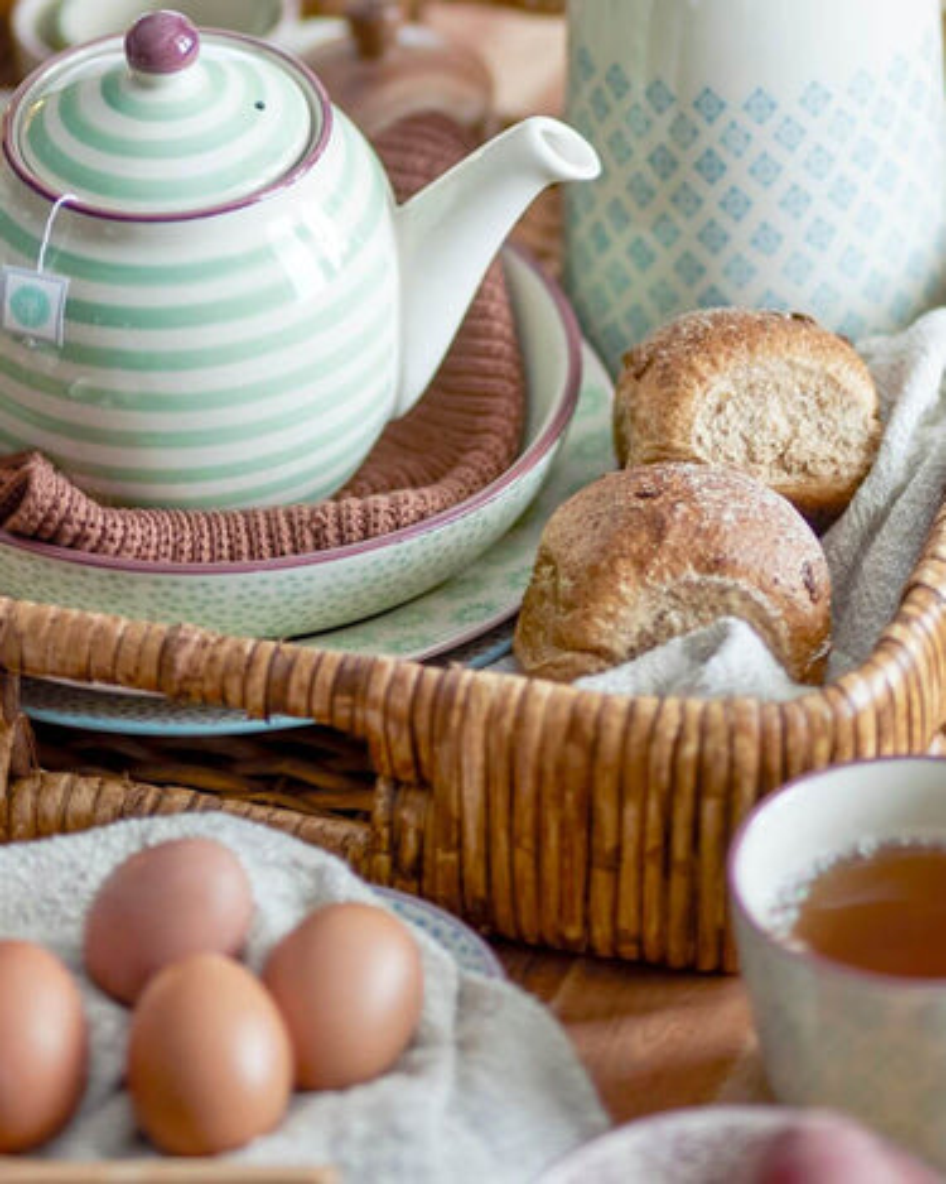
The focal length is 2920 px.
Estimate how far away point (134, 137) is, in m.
0.877
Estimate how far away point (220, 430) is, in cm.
89.0
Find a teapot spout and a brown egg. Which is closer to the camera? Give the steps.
Teapot spout: pixel (473, 233), depth: about 92.1 cm
Brown egg: pixel (208, 1059), depth: about 71.6 cm
Depths: 71.6 < 92.1
Closer to the camera: brown egg
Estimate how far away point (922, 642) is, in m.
0.816
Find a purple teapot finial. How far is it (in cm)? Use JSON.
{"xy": [162, 44], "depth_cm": 87.3}
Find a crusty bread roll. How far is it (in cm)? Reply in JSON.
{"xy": [672, 571], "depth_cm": 84.3}
